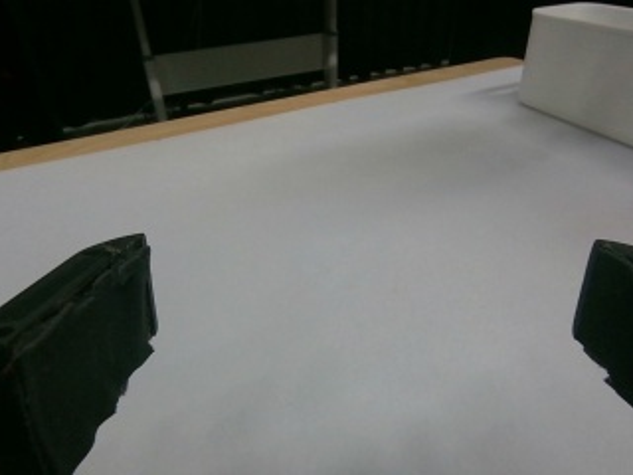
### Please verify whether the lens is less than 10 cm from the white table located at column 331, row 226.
no

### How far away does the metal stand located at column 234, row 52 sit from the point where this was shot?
about 170 cm

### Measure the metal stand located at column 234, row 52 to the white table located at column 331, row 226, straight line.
about 161 cm

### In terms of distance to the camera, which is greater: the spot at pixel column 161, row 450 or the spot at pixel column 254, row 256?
the spot at pixel column 254, row 256

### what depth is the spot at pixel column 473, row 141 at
about 41 cm

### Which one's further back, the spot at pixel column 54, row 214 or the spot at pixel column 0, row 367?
the spot at pixel column 54, row 214

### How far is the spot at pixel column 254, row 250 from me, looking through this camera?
about 28 cm

